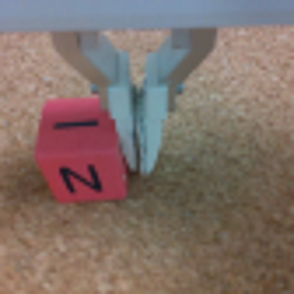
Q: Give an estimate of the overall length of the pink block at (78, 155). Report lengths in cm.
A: 4.6 cm.
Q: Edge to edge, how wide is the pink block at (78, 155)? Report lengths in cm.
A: 3.2 cm.
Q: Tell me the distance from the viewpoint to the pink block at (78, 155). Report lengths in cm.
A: 14.4 cm.
